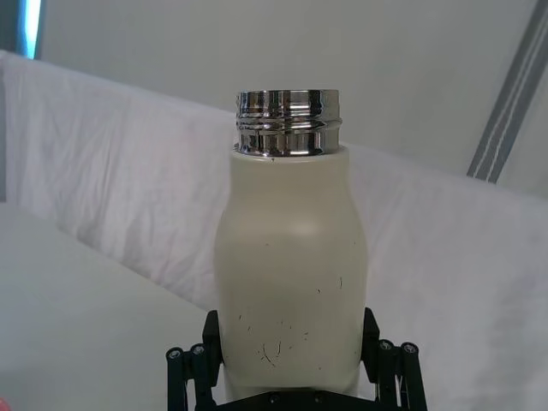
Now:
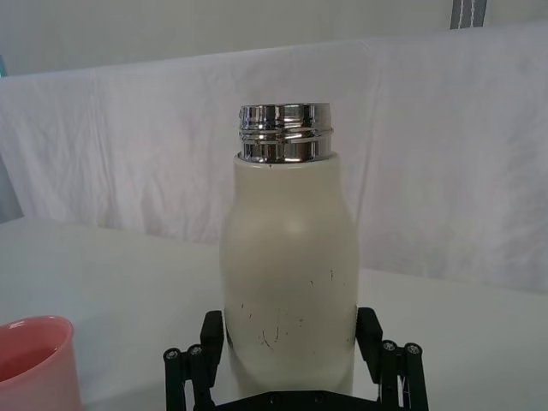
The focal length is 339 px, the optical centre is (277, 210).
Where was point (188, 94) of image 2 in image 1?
[210, 144]
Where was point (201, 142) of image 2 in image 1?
[208, 193]
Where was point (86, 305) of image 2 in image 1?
[35, 342]
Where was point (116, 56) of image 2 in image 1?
[153, 72]
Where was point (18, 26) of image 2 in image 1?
[69, 14]
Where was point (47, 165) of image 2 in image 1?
[48, 158]
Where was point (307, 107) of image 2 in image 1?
moved
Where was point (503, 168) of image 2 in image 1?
[491, 322]
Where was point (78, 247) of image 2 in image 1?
[49, 259]
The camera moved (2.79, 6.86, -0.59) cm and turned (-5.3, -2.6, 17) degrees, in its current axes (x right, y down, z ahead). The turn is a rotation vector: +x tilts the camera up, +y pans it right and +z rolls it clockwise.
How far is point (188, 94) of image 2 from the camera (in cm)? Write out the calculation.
Same point in image 1: (210, 144)
Lens distortion: small
With the camera's turn undone = (210, 144) rotated by (5.3, 2.6, -17) degrees = (203, 133)
Disparity in y = 133 - 94 = 39 px
Pixels from centre = 133 - 210 = -77 px
Depth = (focal length * move down - pixels from centre * move ahead) / disparity = (339 * 6.86 - (-77) * (-0.59)) / 39 = (2325.54 - 45.43) / 39 = 2280.11 / 39 = 58.5 cm
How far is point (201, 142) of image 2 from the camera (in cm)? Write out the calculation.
Same point in image 1: (208, 193)
Lens distortion: small
With the camera's turn undone = (208, 193) rotated by (5.3, 2.6, -17) degrees = (217, 181)
Disparity in y = 181 - 142 = 39 px
Pixels from centre = 181 - 210 = -29 px
Depth = (focal length * move down - pixels from centre * move ahead) / disparity = (339 * 6.86 - (-29) * (-0.59)) / 39 = (2325.54 - 17.11) / 39 = 2308.43 / 39 = 59.2 cm
